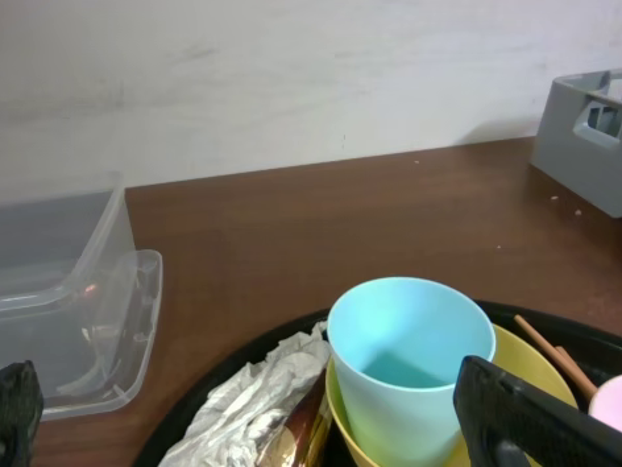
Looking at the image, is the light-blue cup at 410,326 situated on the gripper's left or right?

Right.

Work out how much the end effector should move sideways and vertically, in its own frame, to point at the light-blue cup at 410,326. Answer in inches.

4 in to the right; 3 in down.

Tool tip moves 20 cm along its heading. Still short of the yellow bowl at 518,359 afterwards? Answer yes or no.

No.

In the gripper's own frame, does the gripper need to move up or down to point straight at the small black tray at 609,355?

Down.

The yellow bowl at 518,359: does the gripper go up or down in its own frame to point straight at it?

Down.

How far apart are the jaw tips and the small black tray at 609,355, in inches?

~11 in.

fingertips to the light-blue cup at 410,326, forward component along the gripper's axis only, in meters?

~0.13 m.

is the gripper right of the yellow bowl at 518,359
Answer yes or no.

No.

